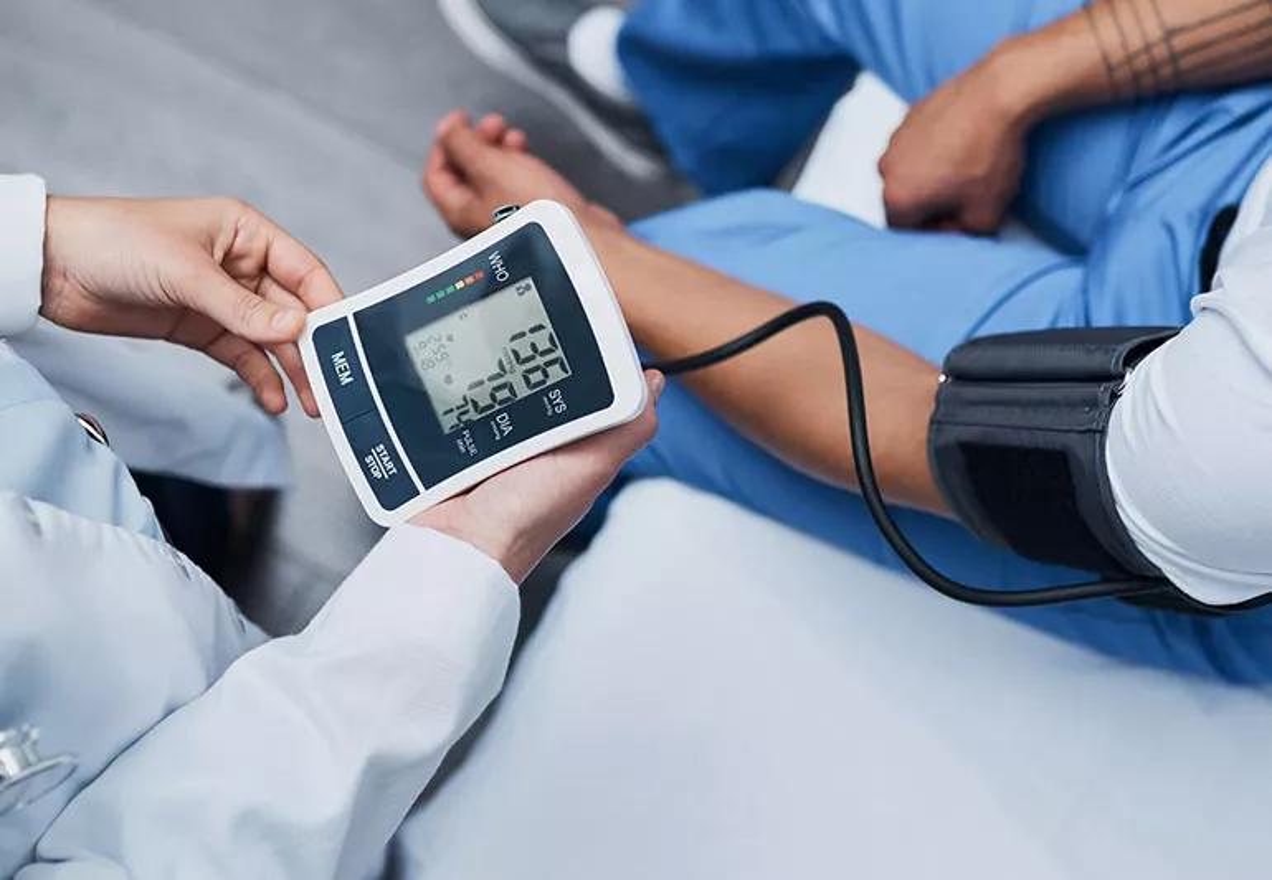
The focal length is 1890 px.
Question: Please tell me the depth of the white device housing as seen from the camera.
Answer: The scene depth at the white device housing is 827mm.

Question: Work out how far the blood pressure monitor is from the camera's viewpoint.
Answer: The distance from the camera to the blood pressure monitor is 836mm.

Question: With the spot at 1261,644 as zero, what's the depth of the spot at 620,58?
Answer: The depth offset of the spot at 620,58 relative to the spot at 1261,644 is 320mm.

Question: depth from camera for the spot at 1188,218
Answer: From the viewpoint of this photo, the spot at 1188,218 is 943mm away.

Question: Quick one: depth of the spot at 783,269?
Answer: The spot at 783,269 is at a depth of 1034mm.

Question: How distant is the white device housing @ 529,446 from the blood pressure monitor @ 473,364?
Answer: Going straight from the blood pressure monitor @ 473,364 to the white device housing @ 529,446 covers 45mm.

Question: The spot at 1188,218 and the spot at 620,58: distance?
Answer: The distance from the spot at 1188,218 to the spot at 620,58 is 443mm.

